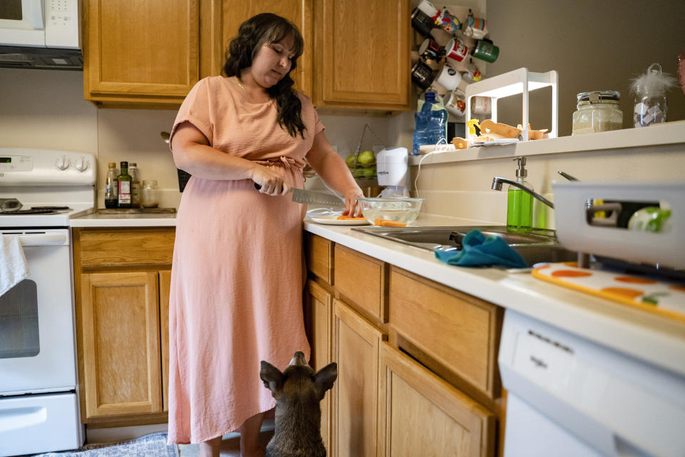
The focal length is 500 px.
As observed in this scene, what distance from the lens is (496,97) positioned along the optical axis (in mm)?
1858

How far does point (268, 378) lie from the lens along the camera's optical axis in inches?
45.6

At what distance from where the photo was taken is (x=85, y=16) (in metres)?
1.98

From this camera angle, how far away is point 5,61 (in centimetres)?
208

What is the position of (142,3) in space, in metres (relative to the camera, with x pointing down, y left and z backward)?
(-0.90, 0.80, -2.02)

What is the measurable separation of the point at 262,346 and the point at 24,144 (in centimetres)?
158

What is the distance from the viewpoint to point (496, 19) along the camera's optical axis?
2.35 m

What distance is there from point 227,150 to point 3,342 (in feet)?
3.79

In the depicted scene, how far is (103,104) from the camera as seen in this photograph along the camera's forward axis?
7.38 ft

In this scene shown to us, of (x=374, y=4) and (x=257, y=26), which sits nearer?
(x=257, y=26)

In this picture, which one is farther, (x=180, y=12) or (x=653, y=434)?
(x=180, y=12)

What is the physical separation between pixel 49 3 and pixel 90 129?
57cm

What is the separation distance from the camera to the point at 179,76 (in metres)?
2.07

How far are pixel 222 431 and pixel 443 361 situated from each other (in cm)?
97

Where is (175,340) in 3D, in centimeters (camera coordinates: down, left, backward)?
(35, 52, -156)

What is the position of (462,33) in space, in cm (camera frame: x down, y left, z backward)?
(-87, -53, -225)

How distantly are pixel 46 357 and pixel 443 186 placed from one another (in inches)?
63.9

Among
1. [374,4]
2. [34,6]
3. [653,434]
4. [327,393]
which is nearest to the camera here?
[653,434]

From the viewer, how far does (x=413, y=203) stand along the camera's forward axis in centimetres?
147

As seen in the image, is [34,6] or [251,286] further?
[34,6]

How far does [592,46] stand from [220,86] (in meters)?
2.23

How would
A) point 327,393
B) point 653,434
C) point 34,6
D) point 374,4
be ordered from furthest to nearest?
point 374,4 > point 34,6 > point 327,393 > point 653,434

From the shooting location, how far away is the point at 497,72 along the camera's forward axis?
234 cm
